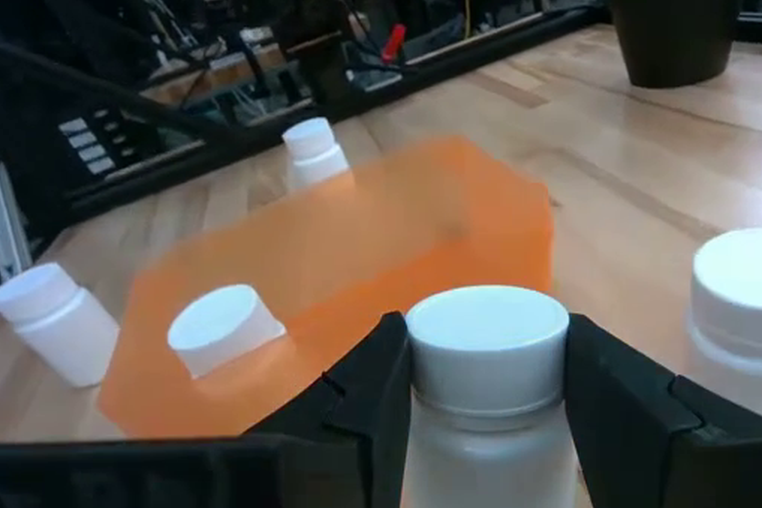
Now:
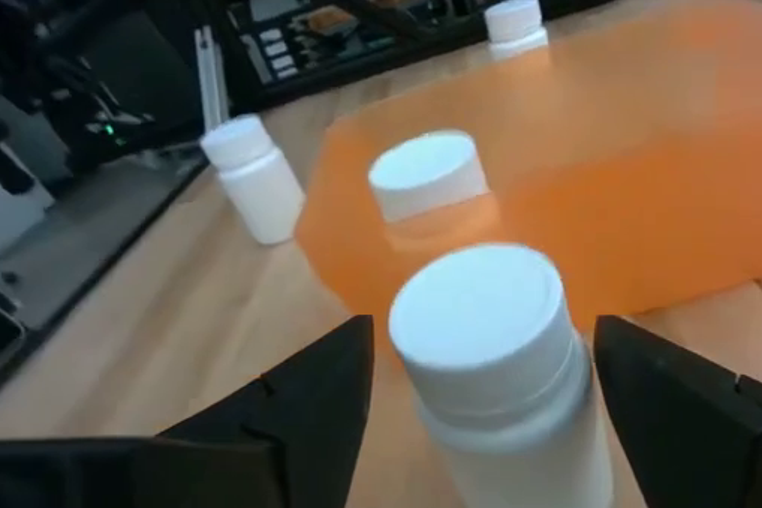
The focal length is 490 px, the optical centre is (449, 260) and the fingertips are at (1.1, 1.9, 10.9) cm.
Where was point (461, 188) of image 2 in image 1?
[254, 335]
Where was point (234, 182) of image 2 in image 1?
[33, 334]
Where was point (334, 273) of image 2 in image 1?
[145, 432]
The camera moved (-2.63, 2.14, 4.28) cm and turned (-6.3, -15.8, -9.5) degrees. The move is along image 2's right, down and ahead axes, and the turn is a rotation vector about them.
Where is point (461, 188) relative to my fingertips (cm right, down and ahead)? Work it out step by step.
Match in image 1: (254, 335)
Lens distortion: small
Corrected for the turn = (254, 335) rotated by (6.3, 15.8, 9.5) degrees = (394, 257)
Shift in y = 257 - 188 = 69 px
Pixels from centre = 257 - 260 = -3 px
Depth = (focal length × move down - pixels from centre × move ahead) / shift = (490 × 2.14 - (-3) × 4.28) / 69 = (1048.6 - (-12.84)) / 69 = 1061.44 / 69 = 15.4 cm
Right of the camera = (x - centre x) × depth / focal length = (461 - 449) × 15.4 / 490 = 0.4 cm
Down from the camera = (y - centre y) × depth / focal length = (188 - 260) × 15.4 / 490 = -2.3 cm
From the fingertips = (right, down, depth) - fingertips = (0.4, -2.3, 15.4) - (1.1, 1.9, 10.9) = (-0.7, -4.2, 4.5) cm
Between the fingers? no
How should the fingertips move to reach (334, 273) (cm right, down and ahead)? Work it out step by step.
Match in image 1: (145, 432)
Lens distortion: small
Corrected for the turn = (145, 432) rotated by (6.3, 15.8, 9.5) degrees = (297, 323)
Shift in y = 323 - 273 = 50 px
Pixels from centre = 323 - 260 = 63 px
Depth = (focal length × move down - pixels from centre × move ahead) / shift = (490 × 2.14 - 63 × 4.28) / 50 = (1048.6 - 269.64) / 50 = 778.96 / 50 = 15.6 cm
Right of the camera = (x - centre x) × depth / focal length = (334 - 449) × 15.6 / 490 = -3.7 cm
Down from the camera = (y - centre y) × depth / focal length = (273 - 260) × 15.6 / 490 = 0.4 cm
From the fingertips = (right, down, depth) - fingertips = (-3.7, 0.4, 15.6) - (1.1, 1.9, 10.9) = (-4.8, -1.5, 4.7) cm
Between the fingers? no
